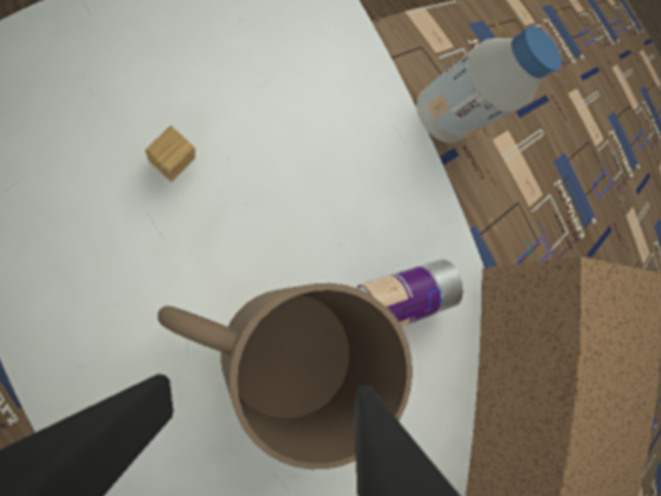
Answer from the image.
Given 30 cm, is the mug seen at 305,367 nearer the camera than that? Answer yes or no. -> Yes.
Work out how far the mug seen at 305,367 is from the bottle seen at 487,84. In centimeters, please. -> About 20.3 cm.
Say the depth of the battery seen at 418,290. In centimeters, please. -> About 23.0 cm.
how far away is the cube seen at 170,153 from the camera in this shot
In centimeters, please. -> About 20.6 cm.
